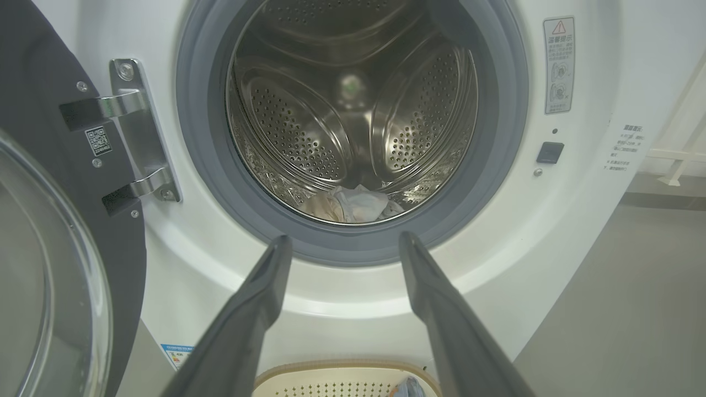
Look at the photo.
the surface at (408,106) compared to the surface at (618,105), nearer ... The surface at (618,105).
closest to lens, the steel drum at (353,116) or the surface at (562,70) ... The surface at (562,70).
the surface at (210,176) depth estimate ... 28 centimetres.
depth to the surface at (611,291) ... 66 centimetres.
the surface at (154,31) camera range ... 21 centimetres.
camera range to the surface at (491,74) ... 24 centimetres.
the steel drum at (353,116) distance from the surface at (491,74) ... 34 centimetres.
